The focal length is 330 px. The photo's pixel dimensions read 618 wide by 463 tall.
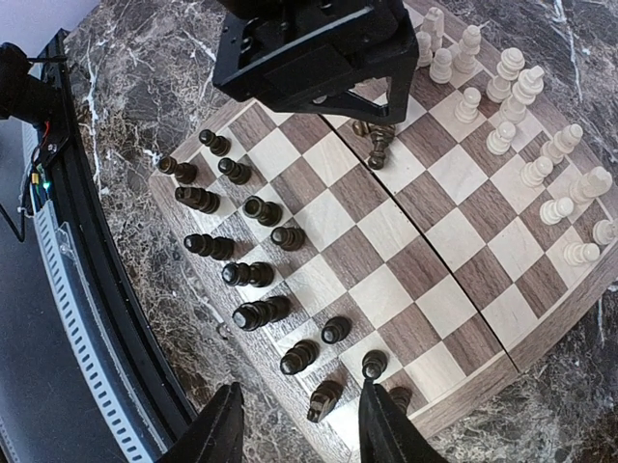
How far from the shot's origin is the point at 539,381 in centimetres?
18.1

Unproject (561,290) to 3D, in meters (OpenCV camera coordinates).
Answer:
(0.168, 0.038, 0.165)

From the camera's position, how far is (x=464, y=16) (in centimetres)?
22.8

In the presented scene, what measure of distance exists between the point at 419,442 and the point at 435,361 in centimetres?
13.9

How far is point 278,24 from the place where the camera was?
9.6cm

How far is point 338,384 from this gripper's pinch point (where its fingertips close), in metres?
0.12

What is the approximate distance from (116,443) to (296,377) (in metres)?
0.24

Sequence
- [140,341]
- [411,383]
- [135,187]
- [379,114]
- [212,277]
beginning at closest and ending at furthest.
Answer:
[379,114] → [411,383] → [212,277] → [140,341] → [135,187]

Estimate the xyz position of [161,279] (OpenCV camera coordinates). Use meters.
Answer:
(-0.123, 0.042, 0.275)

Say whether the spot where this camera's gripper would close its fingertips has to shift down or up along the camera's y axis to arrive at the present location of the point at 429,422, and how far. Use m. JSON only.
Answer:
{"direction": "down", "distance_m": 0.071}

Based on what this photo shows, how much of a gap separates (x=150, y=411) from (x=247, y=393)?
0.11 m

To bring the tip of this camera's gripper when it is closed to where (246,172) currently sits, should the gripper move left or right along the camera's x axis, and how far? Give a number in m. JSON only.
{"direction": "left", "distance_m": 0.038}

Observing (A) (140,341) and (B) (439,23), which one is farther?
(A) (140,341)

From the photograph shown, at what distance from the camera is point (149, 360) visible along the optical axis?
269 millimetres

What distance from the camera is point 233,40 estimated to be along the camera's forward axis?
10.6cm

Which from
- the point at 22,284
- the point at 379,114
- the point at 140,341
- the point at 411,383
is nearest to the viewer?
the point at 379,114

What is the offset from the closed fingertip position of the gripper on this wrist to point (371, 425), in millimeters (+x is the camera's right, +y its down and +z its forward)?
(20, 3, -11)

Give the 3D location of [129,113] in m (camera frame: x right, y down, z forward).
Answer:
(-0.188, -0.131, 0.317)

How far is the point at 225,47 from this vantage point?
0.354ft

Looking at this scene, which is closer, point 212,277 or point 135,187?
point 212,277

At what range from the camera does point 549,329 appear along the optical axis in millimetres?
164

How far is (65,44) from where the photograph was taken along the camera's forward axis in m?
0.41

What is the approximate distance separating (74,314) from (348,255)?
305 millimetres

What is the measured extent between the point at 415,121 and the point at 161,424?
1.101ft

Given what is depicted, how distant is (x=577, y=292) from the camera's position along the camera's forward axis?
6.34 inches

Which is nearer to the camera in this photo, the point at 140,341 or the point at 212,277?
the point at 212,277

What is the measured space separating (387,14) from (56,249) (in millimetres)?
410
